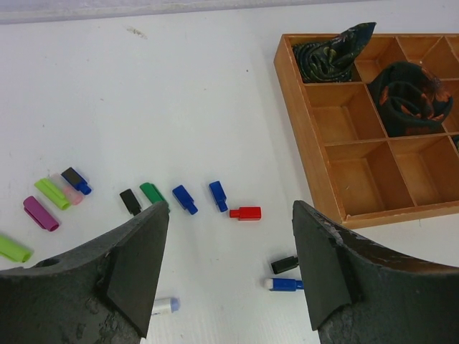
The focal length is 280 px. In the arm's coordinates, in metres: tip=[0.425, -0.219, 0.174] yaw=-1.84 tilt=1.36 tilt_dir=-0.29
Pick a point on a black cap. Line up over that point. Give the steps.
Black cap: pixel (289, 263)
Spot straight below the gripper: (212, 259)
Gap right in the image ~ 0.077 m
Gap up in the image ~ -0.005 m
Image right, in the arm's axes = (cos(yaw), sin(yaw)) = (cos(-1.84), sin(-1.84)) = (-0.266, -0.964)
Image up, in the arm's axes = (-sin(yaw), cos(yaw)) = (0.964, -0.266)
Move = gap right * image right + gap up * image up = 0.077 * (-0.266, -0.964) + (-0.005) * (0.964, -0.266) = (-0.025, -0.073) m
New position = tip + move = (0.425, -0.219) + (-0.025, -0.073) = (0.400, -0.292) m
Distance to move = sqrt((-0.025)**2 + (-0.073)**2) = 0.077 m
Already lined up (within 0.02 m)? 0.077 >= 0.02, so no
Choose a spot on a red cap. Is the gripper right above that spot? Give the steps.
Red cap: pixel (246, 213)
Spot straight below the gripper: (212, 259)
Gap right in the image ~ 0.034 m
Gap up in the image ~ 0.047 m
Image right, in the arm's axes = (cos(yaw), sin(yaw)) = (cos(-1.84), sin(-1.84)) = (-0.266, -0.964)
Image up, in the arm's axes = (-sin(yaw), cos(yaw)) = (0.964, -0.266)
Move = gap right * image right + gap up * image up = 0.034 * (-0.266, -0.964) + 0.047 * (0.964, -0.266) = (0.036, -0.045) m
New position = tip + move = (0.425, -0.219) + (0.036, -0.045) = (0.461, -0.264) m
Distance to move = sqrt(0.036**2 + (-0.045)**2) = 0.058 m
Lined up (within 0.02 m)? 0.058 >= 0.02, so no
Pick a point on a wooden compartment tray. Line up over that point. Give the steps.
Wooden compartment tray: pixel (370, 178)
Spot straight below the gripper: (212, 259)
Gap right in the image ~ 0.194 m
Gap up in the image ~ 0.099 m
Image right, in the arm's axes = (cos(yaw), sin(yaw)) = (cos(-1.84), sin(-1.84)) = (-0.266, -0.964)
Image up, in the arm's axes = (-sin(yaw), cos(yaw)) = (0.964, -0.266)
Move = gap right * image right + gap up * image up = 0.194 * (-0.266, -0.964) + 0.099 * (0.964, -0.266) = (0.044, -0.213) m
New position = tip + move = (0.425, -0.219) + (0.044, -0.213) = (0.469, -0.432) m
Distance to move = sqrt(0.044**2 + (-0.213)**2) = 0.217 m
Already lined up (within 0.02 m)? 0.217 >= 0.02, so no
